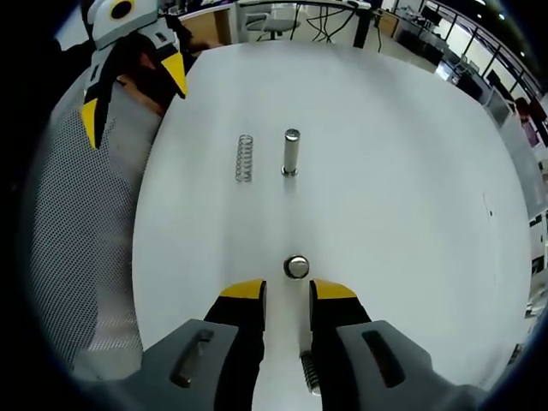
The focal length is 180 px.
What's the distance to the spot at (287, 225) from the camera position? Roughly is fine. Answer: 7 inches
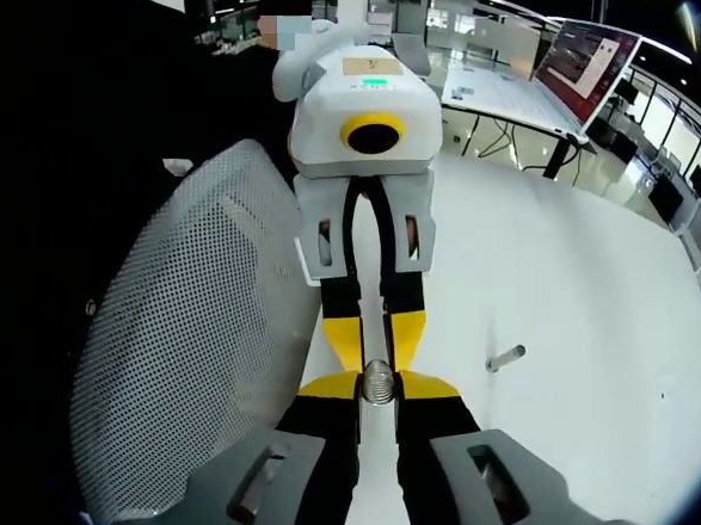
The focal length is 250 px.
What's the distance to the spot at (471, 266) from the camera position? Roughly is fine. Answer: 11 inches
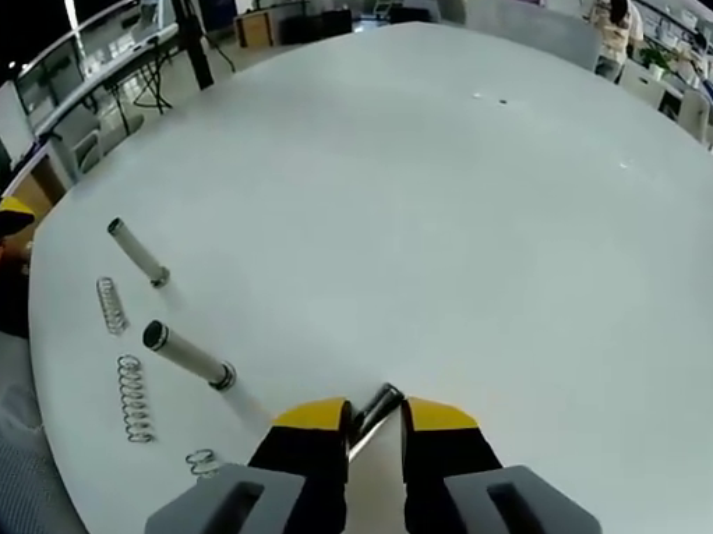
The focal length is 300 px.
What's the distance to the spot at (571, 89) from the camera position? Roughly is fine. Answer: 15 inches
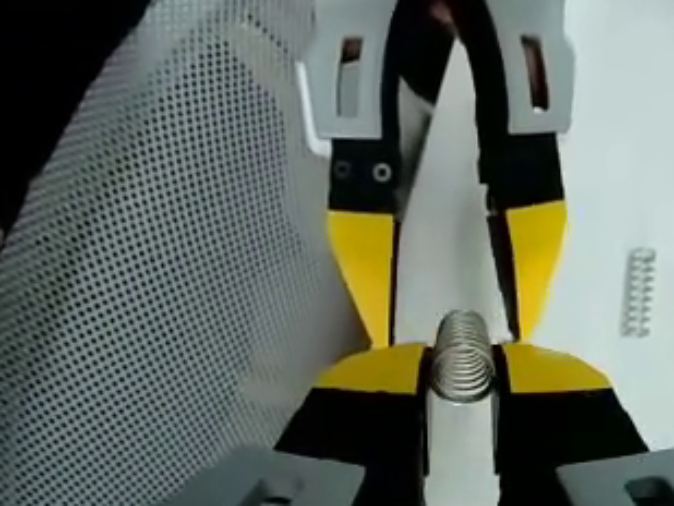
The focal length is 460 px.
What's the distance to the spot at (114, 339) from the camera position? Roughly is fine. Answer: 8 inches
